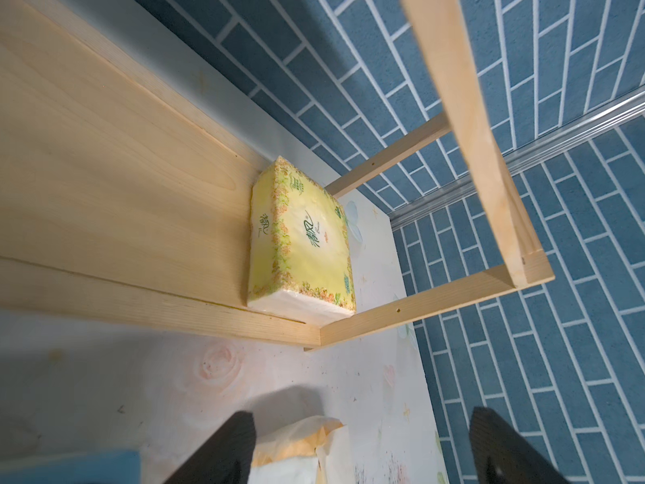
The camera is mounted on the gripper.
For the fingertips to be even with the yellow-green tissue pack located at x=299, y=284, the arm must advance 4.2 in.
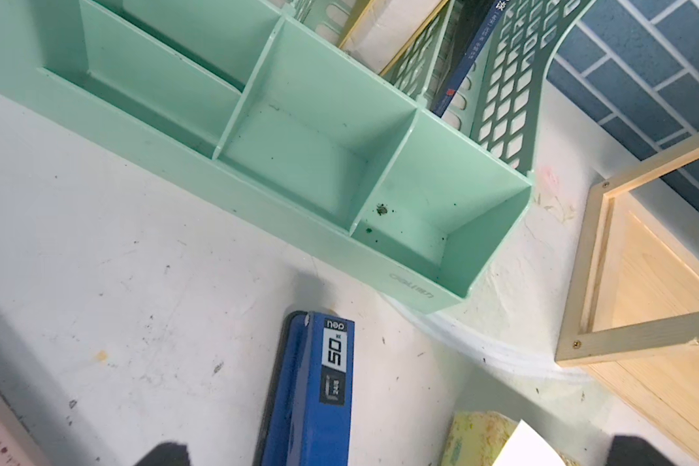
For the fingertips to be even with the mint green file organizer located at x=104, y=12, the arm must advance 6.0 in.
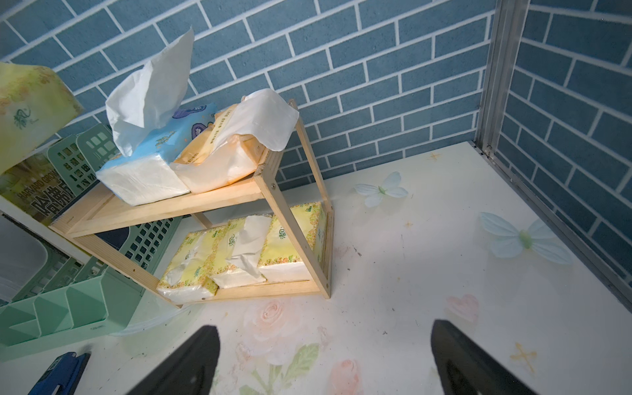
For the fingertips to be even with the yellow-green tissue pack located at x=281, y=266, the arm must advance 8.0 in.
